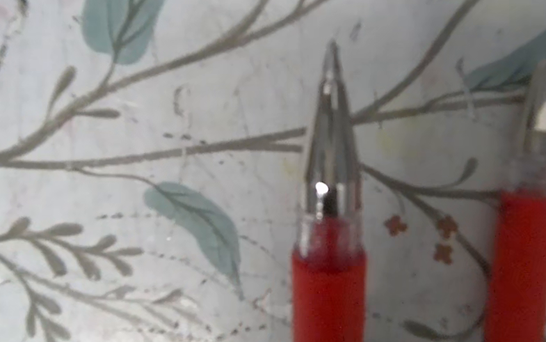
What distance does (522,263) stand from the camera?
7.9cm

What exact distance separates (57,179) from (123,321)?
0.031 meters

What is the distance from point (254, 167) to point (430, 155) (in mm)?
34

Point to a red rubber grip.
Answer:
(327, 267)

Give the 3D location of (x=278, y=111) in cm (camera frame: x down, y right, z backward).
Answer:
(-1.1, 0.2, -9.1)

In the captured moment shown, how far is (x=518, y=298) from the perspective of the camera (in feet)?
0.261

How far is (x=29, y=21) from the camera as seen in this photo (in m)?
0.098

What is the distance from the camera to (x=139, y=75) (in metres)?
0.096

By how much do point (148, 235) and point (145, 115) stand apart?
0.023 m

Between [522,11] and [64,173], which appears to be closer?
[522,11]

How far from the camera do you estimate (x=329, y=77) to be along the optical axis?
88mm

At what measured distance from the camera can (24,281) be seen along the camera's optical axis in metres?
0.108

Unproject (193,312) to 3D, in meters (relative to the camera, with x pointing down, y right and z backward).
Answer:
(0.028, -0.016, -0.101)

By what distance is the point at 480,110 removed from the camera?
3.29 inches

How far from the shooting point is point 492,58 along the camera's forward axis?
0.082 metres

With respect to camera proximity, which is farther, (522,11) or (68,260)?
(68,260)
